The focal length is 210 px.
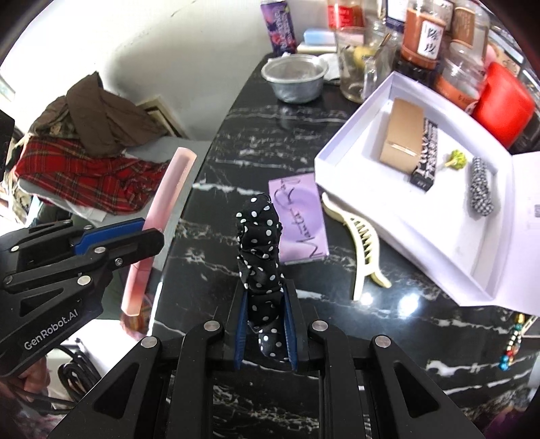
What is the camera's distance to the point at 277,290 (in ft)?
0.339

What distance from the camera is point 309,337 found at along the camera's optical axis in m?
0.074

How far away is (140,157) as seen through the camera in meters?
0.659

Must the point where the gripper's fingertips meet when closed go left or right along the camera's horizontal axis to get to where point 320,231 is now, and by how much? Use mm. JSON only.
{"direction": "right", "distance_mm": 51}

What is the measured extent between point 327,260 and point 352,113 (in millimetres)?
216

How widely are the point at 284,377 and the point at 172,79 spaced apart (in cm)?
79.3

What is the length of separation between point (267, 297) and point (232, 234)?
138mm

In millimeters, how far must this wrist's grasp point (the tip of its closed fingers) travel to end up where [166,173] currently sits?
104

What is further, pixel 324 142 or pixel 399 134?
pixel 324 142

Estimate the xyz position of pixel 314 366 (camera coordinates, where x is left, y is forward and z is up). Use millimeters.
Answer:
(-18, 64, -51)

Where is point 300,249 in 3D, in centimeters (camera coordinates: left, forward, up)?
(-3.3, 19.2, -1.8)

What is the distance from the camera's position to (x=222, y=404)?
0.170 m

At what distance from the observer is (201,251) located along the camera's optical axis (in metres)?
0.233

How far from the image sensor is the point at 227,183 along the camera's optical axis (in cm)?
25.5

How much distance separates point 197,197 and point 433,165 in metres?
0.299

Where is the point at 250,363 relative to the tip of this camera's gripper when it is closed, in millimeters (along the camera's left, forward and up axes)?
(17, 53, -100)

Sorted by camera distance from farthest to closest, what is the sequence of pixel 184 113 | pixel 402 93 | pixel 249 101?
1. pixel 184 113
2. pixel 249 101
3. pixel 402 93

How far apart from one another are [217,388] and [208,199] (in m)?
0.230

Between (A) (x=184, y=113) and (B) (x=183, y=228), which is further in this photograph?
(A) (x=184, y=113)

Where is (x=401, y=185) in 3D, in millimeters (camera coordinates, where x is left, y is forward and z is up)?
(-155, 198, 51)

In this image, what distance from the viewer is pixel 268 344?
103 millimetres

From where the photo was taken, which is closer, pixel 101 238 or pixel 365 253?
pixel 101 238

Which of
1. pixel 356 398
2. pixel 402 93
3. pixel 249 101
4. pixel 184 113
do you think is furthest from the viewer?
pixel 184 113

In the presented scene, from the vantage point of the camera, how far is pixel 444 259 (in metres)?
0.124

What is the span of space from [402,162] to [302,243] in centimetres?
14.8

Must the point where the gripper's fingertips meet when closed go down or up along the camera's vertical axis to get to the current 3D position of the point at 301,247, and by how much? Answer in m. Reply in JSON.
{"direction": "up", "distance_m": 0.021}

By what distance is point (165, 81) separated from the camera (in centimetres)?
51.2
